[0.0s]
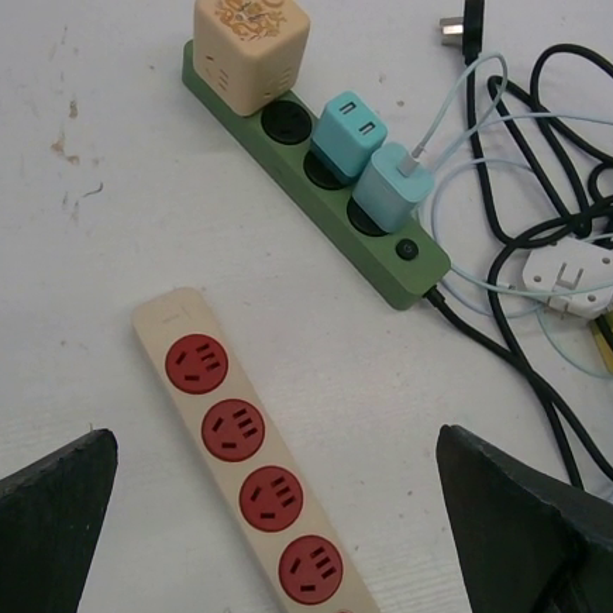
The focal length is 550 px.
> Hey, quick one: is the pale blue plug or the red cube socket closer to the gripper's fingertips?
the red cube socket
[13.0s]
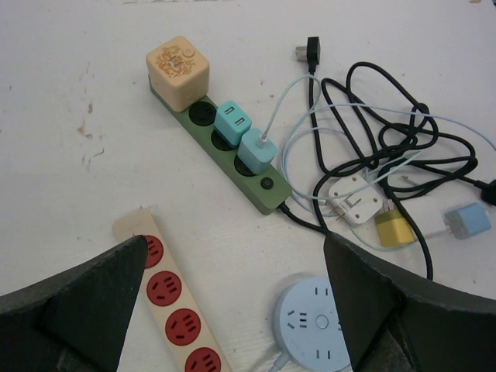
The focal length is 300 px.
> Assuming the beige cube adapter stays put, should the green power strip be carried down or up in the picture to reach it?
up
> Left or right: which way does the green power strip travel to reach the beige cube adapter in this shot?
left
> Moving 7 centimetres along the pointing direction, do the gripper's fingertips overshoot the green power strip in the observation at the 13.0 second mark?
no
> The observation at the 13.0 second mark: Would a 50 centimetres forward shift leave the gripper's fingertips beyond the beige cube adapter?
yes
